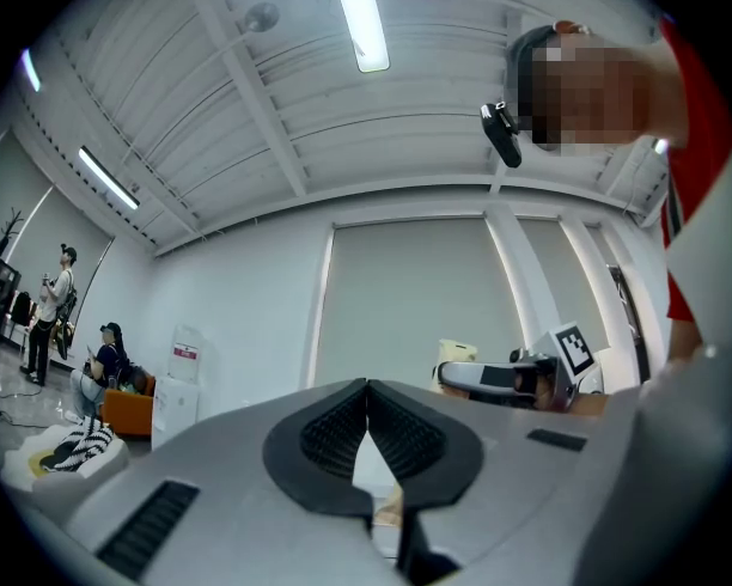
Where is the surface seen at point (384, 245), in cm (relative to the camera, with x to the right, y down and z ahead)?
(17.8, -45.6, 170.0)

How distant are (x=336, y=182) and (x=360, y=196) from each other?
0.30m

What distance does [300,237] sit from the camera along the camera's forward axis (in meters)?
1.73

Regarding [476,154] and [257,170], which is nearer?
[476,154]

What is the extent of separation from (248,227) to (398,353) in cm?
235.3

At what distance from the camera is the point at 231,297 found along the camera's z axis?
1564 mm

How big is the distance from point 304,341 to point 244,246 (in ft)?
4.92

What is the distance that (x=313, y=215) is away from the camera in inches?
72.79

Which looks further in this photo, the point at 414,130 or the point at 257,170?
the point at 257,170

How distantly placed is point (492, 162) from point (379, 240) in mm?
1438

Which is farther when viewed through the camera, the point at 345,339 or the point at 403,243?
the point at 403,243

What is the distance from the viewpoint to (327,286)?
1610 millimetres

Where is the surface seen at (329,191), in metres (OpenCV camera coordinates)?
(-0.371, -1.032, 1.680)

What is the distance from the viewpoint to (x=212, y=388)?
1161mm

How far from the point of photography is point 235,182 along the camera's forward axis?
1.66 m

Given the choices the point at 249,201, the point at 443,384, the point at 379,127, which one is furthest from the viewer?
the point at 249,201

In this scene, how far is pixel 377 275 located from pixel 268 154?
166.1 centimetres

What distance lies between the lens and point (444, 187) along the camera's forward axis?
1688 millimetres

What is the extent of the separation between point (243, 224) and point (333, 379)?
234.5 cm

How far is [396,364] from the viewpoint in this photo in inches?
47.98

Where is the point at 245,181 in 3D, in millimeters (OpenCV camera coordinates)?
(-1399, -1305, 1675)

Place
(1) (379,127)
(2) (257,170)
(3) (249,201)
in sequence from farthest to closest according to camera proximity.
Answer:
1. (3) (249,201)
2. (2) (257,170)
3. (1) (379,127)

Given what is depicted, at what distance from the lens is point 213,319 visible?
4.866ft
